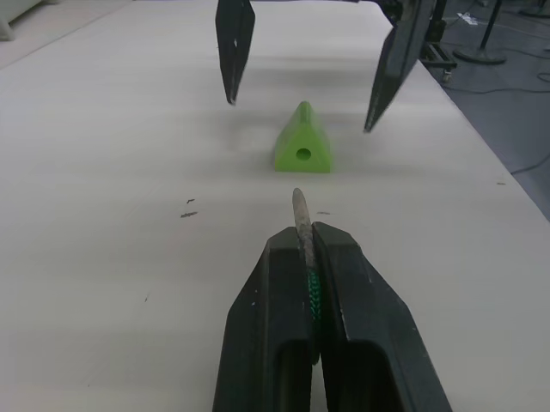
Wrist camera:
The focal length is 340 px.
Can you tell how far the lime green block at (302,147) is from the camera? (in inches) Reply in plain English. From the lens, the lime green block at (302,147) is about 6.8 in away.
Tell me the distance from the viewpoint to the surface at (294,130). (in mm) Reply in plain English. Relative to the camera, the surface at (294,130) sits at a depth of 173 mm.
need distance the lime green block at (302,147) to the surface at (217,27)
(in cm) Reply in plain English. The straight-line distance between the lime green block at (302,147) and the surface at (217,27) is 7.5 cm.
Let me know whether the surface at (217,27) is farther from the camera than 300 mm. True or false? false
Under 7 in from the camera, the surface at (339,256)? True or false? true
